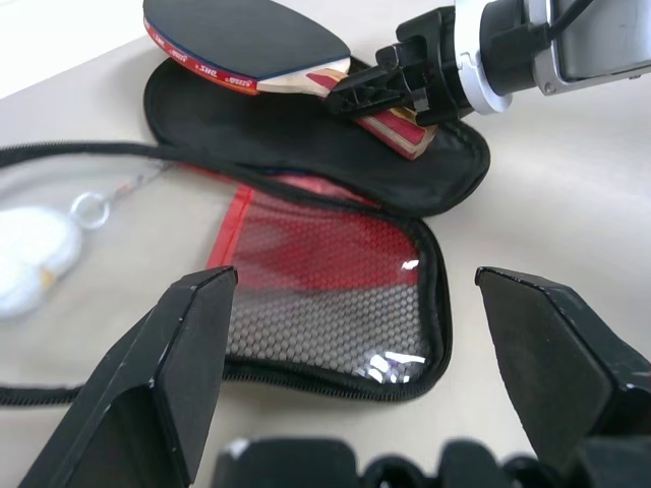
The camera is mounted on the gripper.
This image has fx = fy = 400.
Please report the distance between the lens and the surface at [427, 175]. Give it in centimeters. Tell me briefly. The depth of the surface at [427, 175] is 26.7 cm.
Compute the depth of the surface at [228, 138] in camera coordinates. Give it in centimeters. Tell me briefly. The distance from the camera to the surface at [228, 138] is 28.1 cm.
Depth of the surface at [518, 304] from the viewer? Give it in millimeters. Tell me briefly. The distance between the lens and the surface at [518, 304] is 84 mm.
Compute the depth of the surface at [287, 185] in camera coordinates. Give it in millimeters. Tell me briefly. From the lens, the surface at [287, 185] is about 252 mm away.
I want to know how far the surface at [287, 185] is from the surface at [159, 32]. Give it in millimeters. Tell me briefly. Straight-line distance, the surface at [287, 185] to the surface at [159, 32]: 151 mm.
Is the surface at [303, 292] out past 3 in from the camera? Yes.
